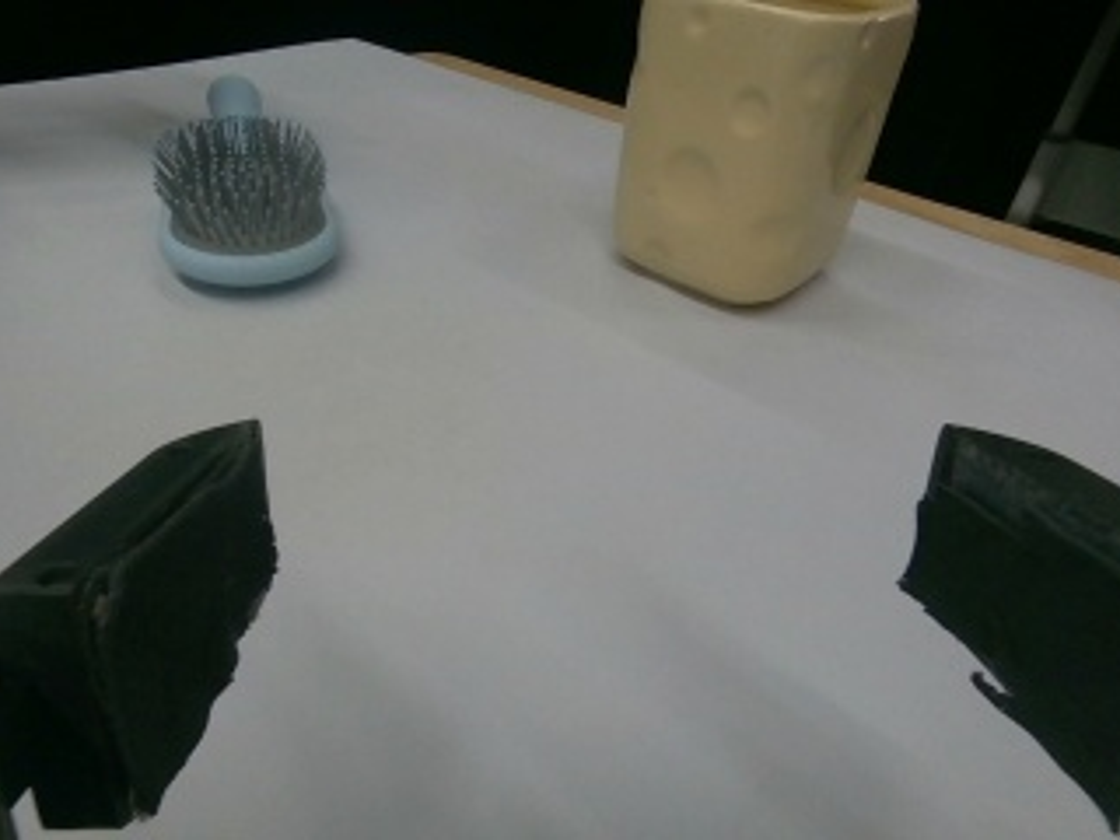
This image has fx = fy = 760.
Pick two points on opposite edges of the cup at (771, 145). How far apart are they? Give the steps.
Actual span ≈ 9.4 cm
Endpoints: (628, 129), (868, 157)
Apparent span = √((868 - 628)² + (157 - 129)²) = 242 px
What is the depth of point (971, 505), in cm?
7.6
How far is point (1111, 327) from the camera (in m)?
0.320
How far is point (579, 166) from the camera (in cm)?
44.4
